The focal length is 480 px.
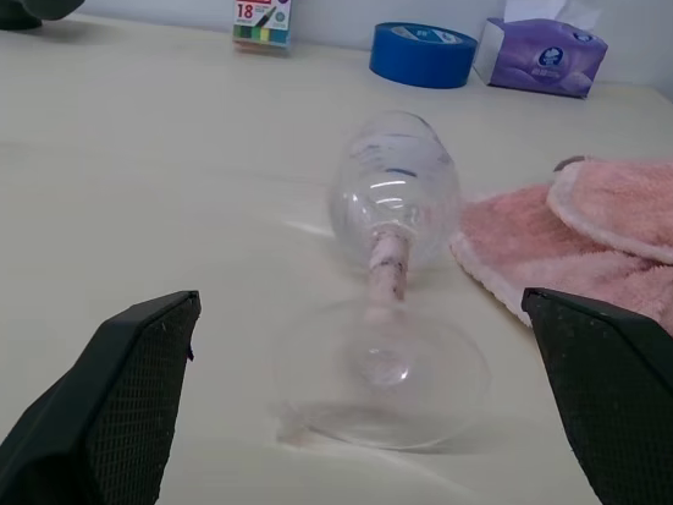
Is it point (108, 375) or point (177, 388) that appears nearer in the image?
point (108, 375)

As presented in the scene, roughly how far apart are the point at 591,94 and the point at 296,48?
37.0 centimetres

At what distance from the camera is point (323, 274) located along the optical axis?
0.227 meters

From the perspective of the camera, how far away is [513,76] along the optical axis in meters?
0.569

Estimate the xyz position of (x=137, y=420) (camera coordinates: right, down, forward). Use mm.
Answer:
(-29, 25, 69)

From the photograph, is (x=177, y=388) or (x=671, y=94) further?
(x=671, y=94)

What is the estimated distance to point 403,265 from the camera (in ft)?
0.706

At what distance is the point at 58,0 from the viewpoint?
0.478m

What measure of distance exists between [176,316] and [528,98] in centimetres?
55.9

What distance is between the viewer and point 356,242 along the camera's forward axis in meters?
0.233

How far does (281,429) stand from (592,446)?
0.329 feet

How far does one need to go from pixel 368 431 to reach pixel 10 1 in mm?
585

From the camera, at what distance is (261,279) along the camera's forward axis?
219 mm

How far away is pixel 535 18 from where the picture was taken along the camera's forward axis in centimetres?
57.9

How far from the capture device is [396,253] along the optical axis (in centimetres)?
21.4

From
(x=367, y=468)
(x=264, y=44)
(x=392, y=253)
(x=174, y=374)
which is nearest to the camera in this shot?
(x=174, y=374)

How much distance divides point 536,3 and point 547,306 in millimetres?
601

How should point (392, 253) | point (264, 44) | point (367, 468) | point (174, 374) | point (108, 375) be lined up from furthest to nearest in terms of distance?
point (264, 44) → point (392, 253) → point (367, 468) → point (174, 374) → point (108, 375)

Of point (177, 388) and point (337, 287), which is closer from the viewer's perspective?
point (177, 388)

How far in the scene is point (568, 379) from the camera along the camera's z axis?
0.283 feet

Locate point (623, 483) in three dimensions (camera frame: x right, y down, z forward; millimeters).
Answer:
(43, 34, 72)

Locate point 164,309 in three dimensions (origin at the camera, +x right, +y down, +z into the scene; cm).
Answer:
(-3.1, 1.0, 8.6)

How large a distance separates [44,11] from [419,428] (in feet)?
1.789
